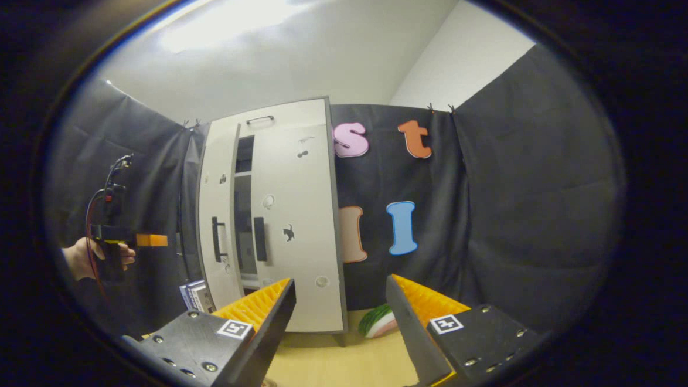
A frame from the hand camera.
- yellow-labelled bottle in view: nope
